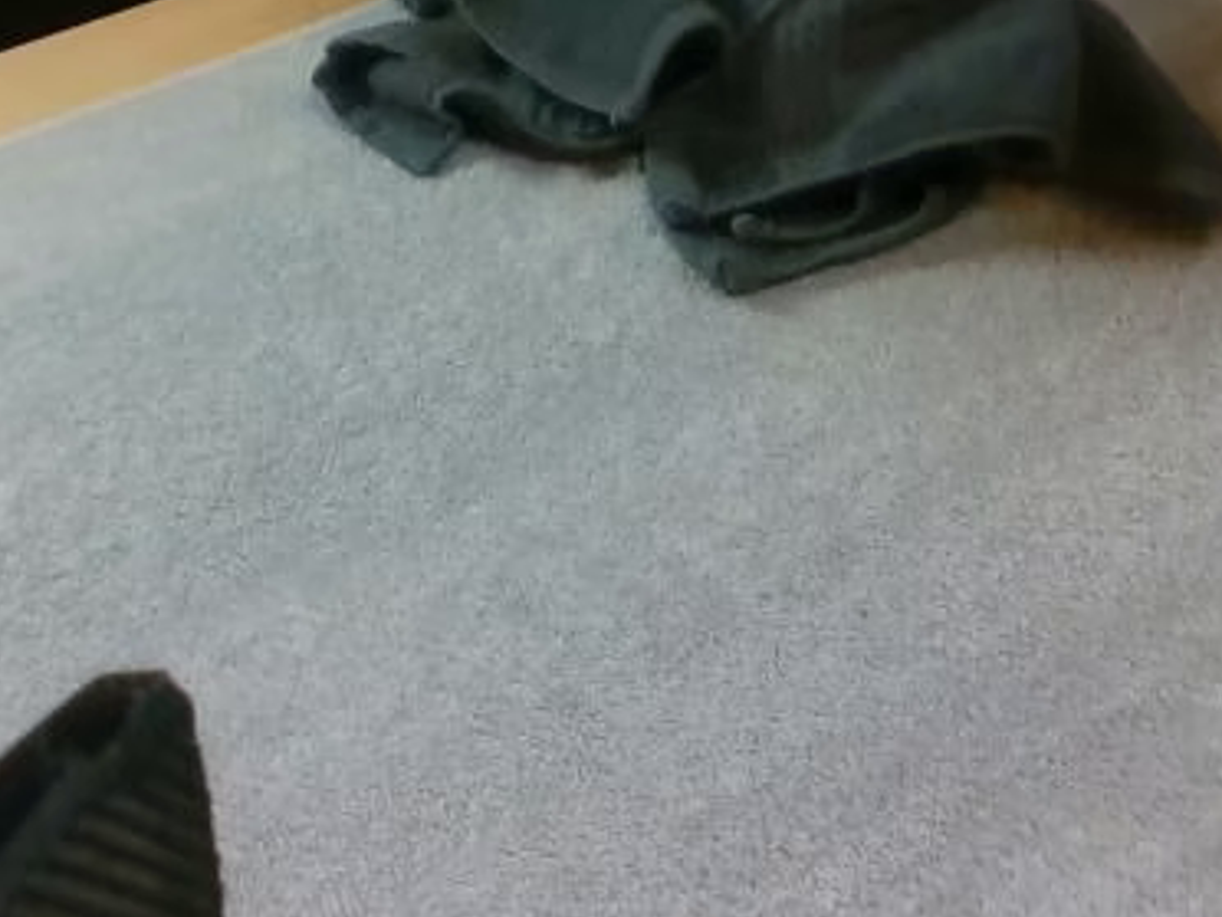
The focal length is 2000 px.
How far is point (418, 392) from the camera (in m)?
0.575
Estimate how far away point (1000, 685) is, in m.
0.494
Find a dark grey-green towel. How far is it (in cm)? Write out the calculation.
Location: (813, 8)
Edges: (397, 22), (1139, 48)
Size in the image = sqrt((1139 - 397)**2 + (48 - 22)**2) = 742 px
Physical size ~ 24.8 cm
Distance = focal length * physical size / size in the image = 2000 * 24.8 / 742 = 66.8 cm
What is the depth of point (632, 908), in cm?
45.0
